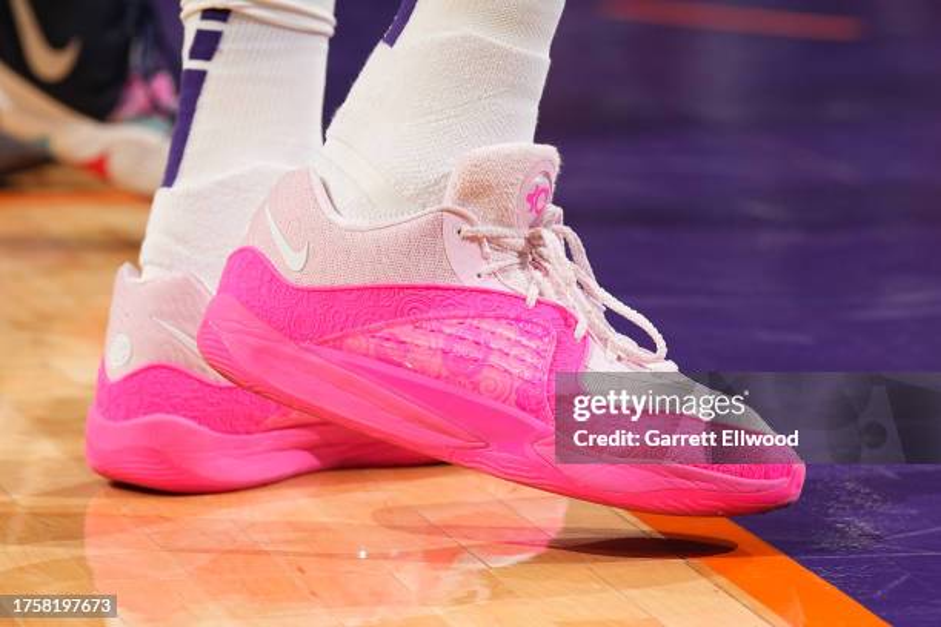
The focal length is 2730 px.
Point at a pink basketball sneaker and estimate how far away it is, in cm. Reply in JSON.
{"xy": [452, 334], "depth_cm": 140.8}
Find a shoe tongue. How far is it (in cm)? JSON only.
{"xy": [505, 183], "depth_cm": 141.9}
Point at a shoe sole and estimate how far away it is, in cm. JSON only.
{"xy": [460, 423], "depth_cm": 139.8}
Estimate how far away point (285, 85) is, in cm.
156.0
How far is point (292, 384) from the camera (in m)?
1.418
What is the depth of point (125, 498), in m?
1.498
